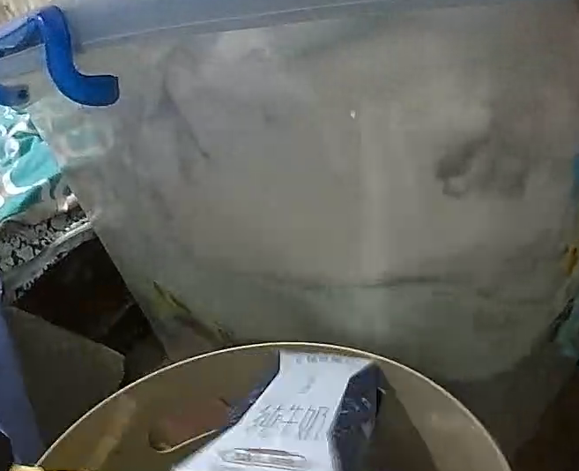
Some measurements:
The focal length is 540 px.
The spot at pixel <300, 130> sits 8 in from the camera.
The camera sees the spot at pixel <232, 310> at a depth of 13 in.
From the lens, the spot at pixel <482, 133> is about 7 in away.
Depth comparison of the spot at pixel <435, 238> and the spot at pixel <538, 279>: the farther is the spot at pixel <538, 279>.
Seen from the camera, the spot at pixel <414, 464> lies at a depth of 8 in.
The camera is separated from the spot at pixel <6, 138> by 31 in.
